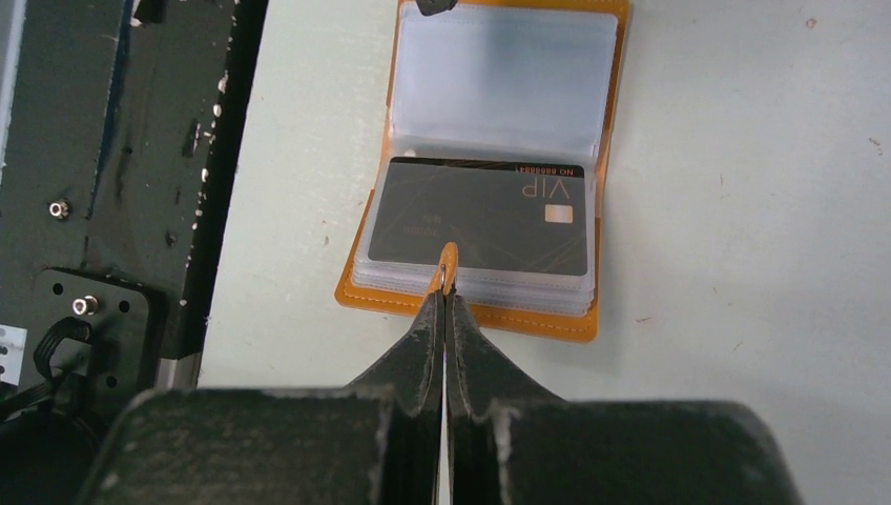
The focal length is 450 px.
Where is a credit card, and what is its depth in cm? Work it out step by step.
Location: (502, 207)
Edge pixels: (378, 207), (586, 221)
Size in the image = √((586 - 378)² + (221 - 207)²) = 208 px
Actual size ≈ 8.6 cm
Depth = focal length · actual size / size in the image = 450 · 8.6 / 208 = 18.6 cm
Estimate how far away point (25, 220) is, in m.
0.241
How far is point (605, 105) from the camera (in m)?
0.200
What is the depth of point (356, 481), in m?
0.030
